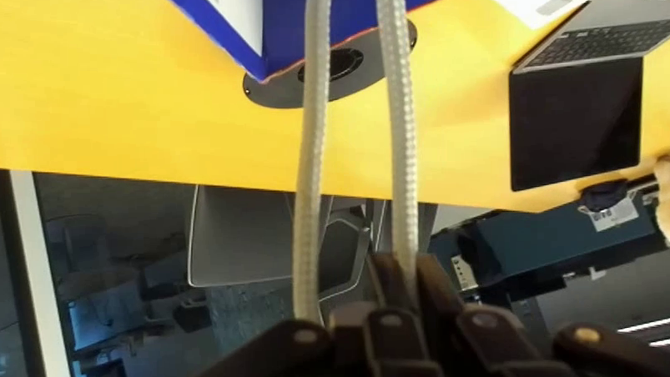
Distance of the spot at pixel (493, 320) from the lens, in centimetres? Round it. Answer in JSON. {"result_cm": 13}
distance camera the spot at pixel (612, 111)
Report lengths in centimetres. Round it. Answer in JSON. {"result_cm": 113}
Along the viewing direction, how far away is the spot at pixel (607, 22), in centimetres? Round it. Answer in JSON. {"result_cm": 93}
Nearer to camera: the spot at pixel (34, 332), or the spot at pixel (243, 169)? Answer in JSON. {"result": "spot at pixel (243, 169)"}
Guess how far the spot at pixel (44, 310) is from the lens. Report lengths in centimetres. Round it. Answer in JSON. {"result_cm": 218}
